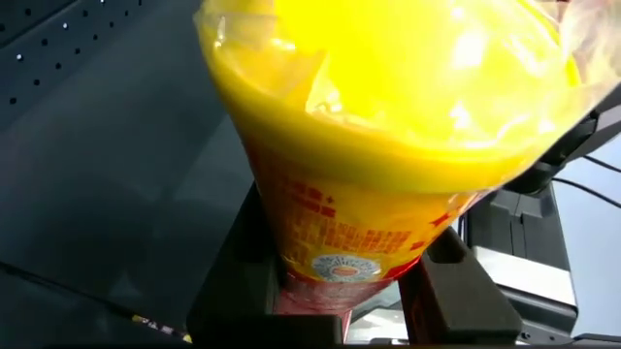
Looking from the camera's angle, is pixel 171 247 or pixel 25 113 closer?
pixel 171 247

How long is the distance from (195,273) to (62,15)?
0.27m

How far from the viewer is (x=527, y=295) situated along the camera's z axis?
0.43 metres

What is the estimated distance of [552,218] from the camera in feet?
1.62

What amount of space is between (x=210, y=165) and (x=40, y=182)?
12.4cm

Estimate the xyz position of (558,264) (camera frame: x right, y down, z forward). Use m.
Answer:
(0.356, 0.117, 0.457)

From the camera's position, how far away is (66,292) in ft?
0.68

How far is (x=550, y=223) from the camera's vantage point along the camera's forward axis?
1.603 ft

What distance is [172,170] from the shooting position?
0.873 feet

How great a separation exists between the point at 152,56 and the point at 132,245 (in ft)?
0.70

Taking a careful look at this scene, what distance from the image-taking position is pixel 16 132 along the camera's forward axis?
26.1 cm

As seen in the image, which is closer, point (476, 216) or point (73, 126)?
point (73, 126)

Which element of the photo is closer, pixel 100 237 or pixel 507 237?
pixel 100 237

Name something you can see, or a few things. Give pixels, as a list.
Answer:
- can (388, 126)

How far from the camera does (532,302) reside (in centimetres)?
42.6

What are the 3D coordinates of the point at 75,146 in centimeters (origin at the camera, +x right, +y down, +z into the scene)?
(-19.4, -3.0, 26.3)

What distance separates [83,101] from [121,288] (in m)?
0.18

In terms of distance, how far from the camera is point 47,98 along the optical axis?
0.940 ft
